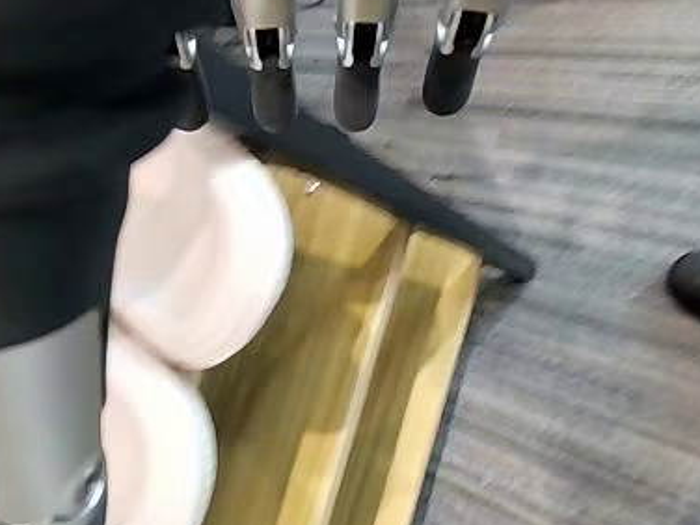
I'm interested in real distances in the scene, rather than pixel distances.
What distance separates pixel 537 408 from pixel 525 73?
344 mm

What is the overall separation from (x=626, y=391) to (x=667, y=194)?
0.184m

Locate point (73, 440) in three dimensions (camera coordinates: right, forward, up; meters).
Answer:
(-0.033, 0.067, -0.021)

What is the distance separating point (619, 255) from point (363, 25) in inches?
20.55

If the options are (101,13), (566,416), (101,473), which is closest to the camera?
(101,13)

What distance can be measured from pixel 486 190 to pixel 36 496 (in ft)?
2.055

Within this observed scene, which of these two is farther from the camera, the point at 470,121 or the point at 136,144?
the point at 470,121

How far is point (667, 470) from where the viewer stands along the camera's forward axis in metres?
0.568

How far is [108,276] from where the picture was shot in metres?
0.064

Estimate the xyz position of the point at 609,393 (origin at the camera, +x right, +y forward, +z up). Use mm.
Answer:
(230, 593, -118)

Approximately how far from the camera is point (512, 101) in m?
0.662

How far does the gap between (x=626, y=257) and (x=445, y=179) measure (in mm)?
187

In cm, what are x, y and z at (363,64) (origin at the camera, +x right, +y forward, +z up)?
(0.4, 16.7, 5.6)

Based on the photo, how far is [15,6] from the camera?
0.039 metres

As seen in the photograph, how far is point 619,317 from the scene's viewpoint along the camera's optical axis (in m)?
0.599

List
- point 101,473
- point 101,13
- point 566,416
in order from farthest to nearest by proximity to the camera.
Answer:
1. point 566,416
2. point 101,473
3. point 101,13

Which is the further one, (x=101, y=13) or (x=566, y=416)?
(x=566, y=416)

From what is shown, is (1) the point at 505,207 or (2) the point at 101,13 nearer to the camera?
(2) the point at 101,13

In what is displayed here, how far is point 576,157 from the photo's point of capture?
0.631m

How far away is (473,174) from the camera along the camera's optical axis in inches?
26.26

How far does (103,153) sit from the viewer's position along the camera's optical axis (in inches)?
2.08

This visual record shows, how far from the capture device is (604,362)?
598mm

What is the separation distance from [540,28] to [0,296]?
2.290 ft
